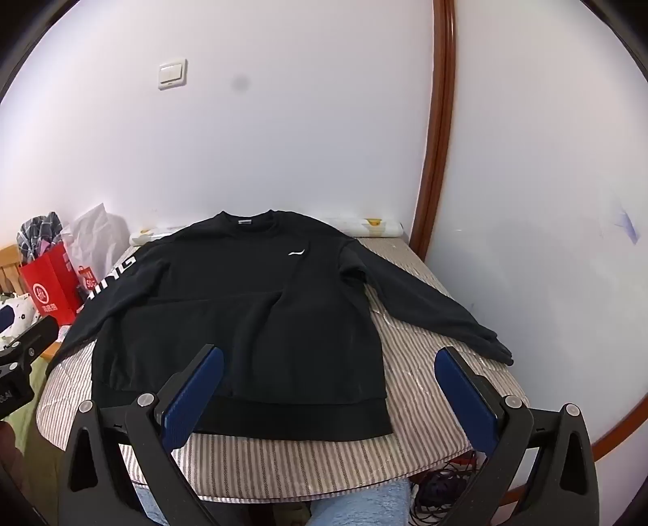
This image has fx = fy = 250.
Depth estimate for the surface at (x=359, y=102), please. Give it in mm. around 587 mm
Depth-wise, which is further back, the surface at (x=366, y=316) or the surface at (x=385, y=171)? the surface at (x=385, y=171)
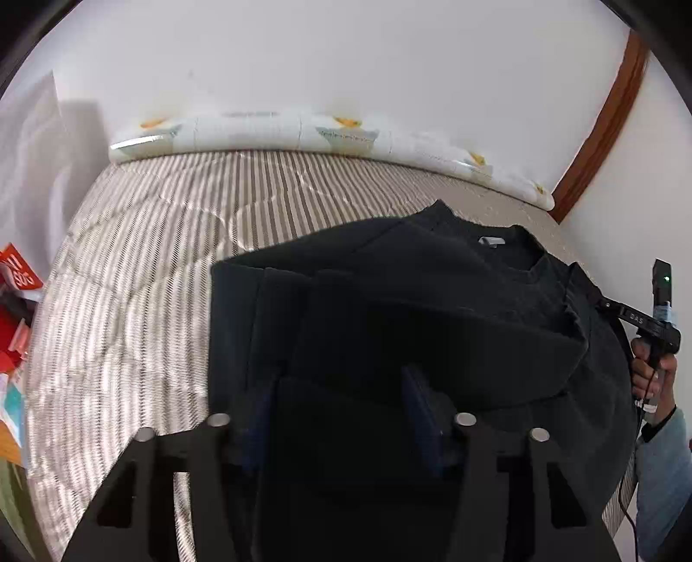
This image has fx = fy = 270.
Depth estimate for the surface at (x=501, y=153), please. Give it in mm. around 404 mm
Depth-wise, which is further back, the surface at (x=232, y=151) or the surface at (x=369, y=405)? the surface at (x=232, y=151)
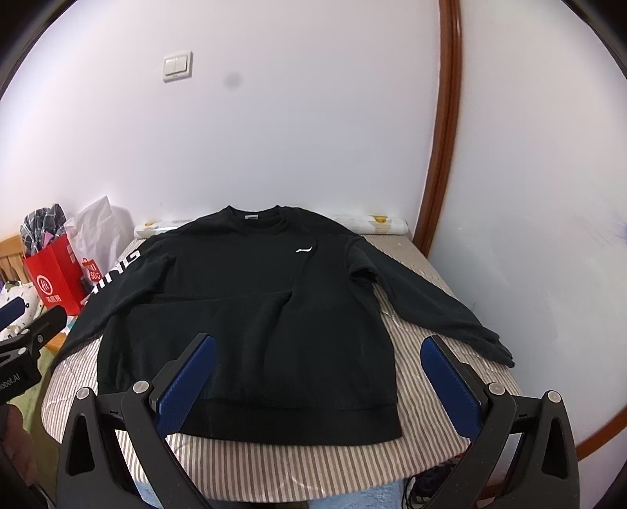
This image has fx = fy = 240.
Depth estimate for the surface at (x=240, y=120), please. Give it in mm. around 540 mm
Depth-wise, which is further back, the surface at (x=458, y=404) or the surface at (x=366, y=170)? the surface at (x=366, y=170)
